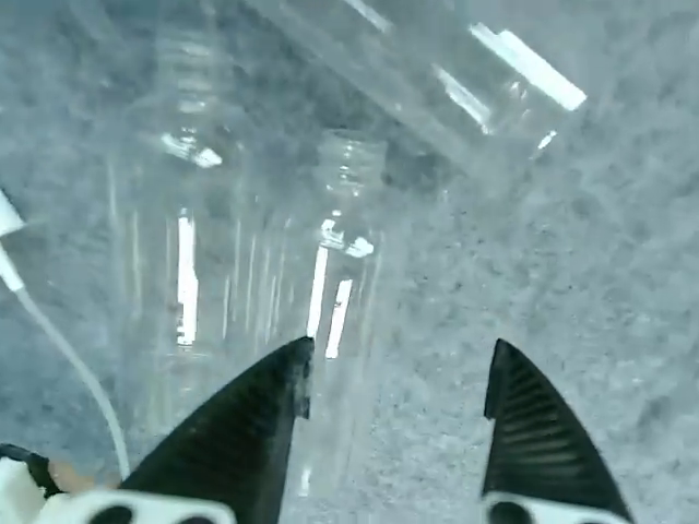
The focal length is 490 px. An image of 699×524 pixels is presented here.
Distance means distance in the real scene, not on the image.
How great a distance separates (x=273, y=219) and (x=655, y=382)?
0.157m

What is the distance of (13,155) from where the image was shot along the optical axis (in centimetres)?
16.1

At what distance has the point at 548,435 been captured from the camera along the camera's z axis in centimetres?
9.3

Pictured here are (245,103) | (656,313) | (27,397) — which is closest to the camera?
(245,103)

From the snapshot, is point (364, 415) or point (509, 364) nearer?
point (509, 364)

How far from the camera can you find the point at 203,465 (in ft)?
0.280

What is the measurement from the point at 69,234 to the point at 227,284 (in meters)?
0.056

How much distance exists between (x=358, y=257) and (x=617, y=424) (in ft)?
0.411

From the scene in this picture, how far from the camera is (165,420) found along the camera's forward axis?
20.2 centimetres

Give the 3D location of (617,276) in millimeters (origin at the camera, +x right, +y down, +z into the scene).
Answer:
(89, 5, 173)

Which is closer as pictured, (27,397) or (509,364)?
(509,364)

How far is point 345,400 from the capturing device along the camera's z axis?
196 millimetres

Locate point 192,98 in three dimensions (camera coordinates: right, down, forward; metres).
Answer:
(-0.052, -0.050, 0.153)

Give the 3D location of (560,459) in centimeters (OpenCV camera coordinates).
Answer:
(3.5, 3.5, 8.7)

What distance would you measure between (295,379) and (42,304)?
0.124m

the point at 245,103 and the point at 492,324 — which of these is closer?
the point at 245,103

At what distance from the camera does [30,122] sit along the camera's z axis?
157 mm

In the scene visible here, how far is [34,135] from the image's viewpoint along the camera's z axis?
0.520 ft

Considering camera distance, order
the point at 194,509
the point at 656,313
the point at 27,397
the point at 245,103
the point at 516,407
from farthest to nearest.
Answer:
the point at 27,397 > the point at 656,313 > the point at 245,103 > the point at 516,407 > the point at 194,509

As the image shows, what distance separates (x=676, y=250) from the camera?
0.169 m

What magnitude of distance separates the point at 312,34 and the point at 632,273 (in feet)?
0.434

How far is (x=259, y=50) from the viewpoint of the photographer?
14.7 cm

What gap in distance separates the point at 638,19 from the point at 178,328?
18.1 cm
